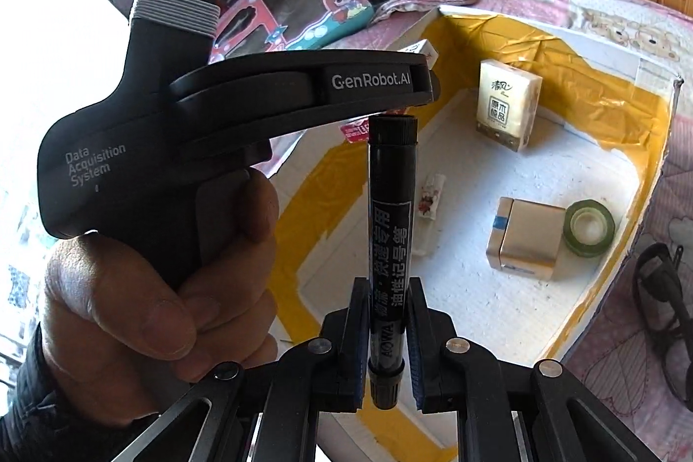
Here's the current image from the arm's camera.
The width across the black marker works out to 1.2cm.
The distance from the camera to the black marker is 7.7cm.
